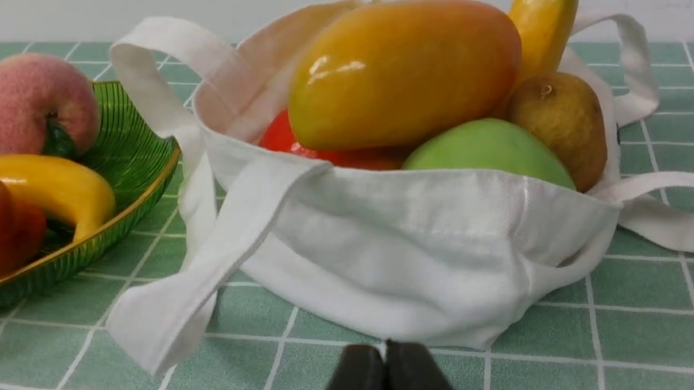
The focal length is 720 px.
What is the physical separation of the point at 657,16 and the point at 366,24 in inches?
14.98

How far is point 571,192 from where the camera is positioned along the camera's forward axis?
0.901 ft

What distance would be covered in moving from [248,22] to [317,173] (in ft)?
1.37

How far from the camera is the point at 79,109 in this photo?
446 mm

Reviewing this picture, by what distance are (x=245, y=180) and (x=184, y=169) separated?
16.1 centimetres

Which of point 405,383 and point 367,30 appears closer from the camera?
point 405,383

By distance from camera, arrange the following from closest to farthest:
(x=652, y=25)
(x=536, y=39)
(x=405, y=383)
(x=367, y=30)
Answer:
(x=405, y=383), (x=367, y=30), (x=536, y=39), (x=652, y=25)

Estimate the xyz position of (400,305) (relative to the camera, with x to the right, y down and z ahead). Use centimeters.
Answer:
(2.2, 4.7, 30.2)

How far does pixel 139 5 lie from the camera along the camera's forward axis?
2.103 feet

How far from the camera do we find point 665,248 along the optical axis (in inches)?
14.60

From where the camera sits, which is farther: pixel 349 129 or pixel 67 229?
pixel 67 229

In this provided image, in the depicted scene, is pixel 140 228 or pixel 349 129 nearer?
pixel 349 129

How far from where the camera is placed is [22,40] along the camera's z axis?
678mm

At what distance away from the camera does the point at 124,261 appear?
1.245 feet

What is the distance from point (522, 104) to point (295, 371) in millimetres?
158

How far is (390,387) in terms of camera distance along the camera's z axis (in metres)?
0.10

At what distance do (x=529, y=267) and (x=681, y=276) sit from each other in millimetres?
121

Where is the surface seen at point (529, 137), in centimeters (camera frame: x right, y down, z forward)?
(7.6, -2.4, 29.9)

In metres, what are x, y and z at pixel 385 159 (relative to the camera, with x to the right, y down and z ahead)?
(0.017, -0.016, 0.313)

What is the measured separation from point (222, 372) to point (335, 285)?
0.06m

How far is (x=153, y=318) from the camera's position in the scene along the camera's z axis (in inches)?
9.12

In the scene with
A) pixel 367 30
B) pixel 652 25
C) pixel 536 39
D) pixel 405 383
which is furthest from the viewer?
pixel 652 25

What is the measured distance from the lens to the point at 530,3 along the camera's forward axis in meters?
0.36
